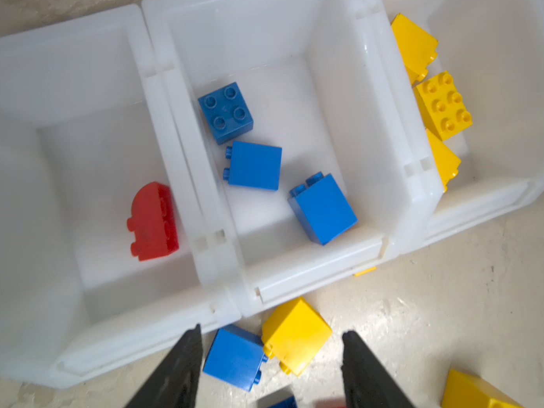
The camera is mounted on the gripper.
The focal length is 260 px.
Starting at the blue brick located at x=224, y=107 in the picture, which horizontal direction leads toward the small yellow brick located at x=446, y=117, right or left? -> Right
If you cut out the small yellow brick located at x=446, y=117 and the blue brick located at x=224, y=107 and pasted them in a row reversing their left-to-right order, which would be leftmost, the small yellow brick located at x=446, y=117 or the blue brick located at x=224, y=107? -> The small yellow brick
